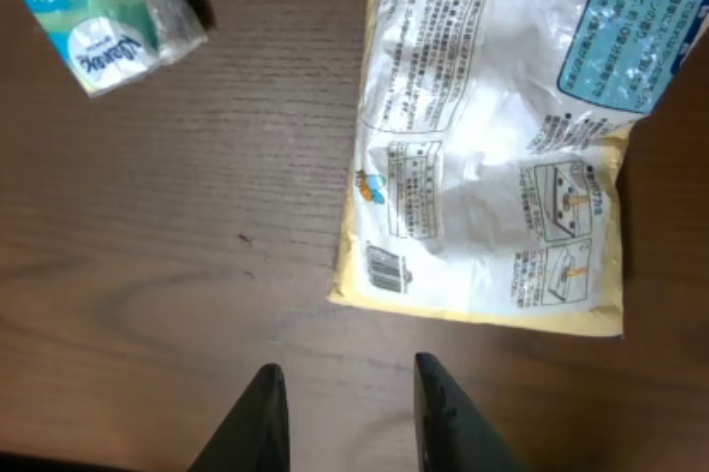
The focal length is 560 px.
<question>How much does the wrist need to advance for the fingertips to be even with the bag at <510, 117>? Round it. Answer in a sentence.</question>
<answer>In the pointing direction, the distance still to close between the jaws and the bag at <510, 117> is 11 centimeters.</answer>
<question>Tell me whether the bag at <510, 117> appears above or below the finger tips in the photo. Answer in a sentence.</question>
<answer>In the photo, the bag at <510, 117> is above the finger tips.</answer>
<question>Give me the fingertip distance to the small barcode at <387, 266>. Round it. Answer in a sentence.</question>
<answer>The small barcode at <387, 266> sits 14 centimeters from the gripper's fingertips.</answer>
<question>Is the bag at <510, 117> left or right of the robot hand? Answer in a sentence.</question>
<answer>The bag at <510, 117> lies to the gripper's right.</answer>
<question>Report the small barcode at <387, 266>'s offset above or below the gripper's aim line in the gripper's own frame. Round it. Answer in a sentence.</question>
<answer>In the end effector's frame, the vertical correction needed to align with the small barcode at <387, 266> is 5 centimeters down.</answer>
